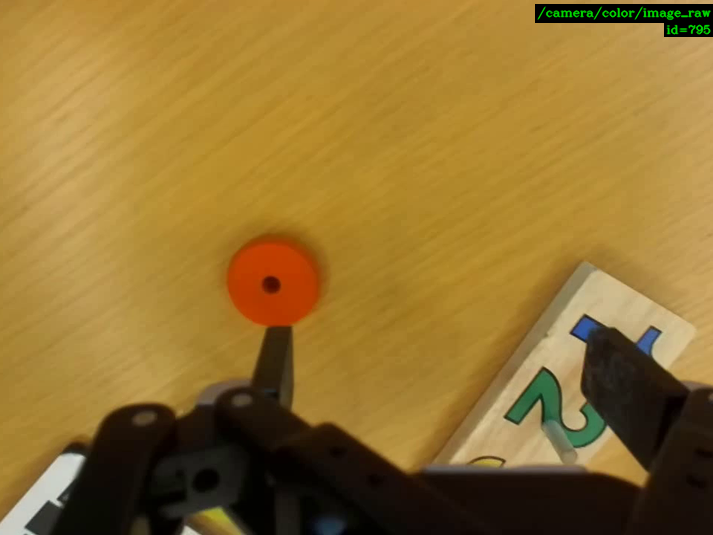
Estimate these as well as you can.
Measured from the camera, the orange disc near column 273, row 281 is 21.9 cm away.
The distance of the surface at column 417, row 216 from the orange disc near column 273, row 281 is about 6.3 cm.
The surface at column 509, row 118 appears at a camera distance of 20.7 cm.
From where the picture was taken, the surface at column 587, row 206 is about 21.9 cm away.
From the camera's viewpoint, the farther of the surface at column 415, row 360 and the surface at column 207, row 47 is the surface at column 415, row 360.
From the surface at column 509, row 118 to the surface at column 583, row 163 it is 3.4 cm.
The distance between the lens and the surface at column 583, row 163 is 21.3 cm.
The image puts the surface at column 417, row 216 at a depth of 21.8 cm.
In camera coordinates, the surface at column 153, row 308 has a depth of 22.7 cm.
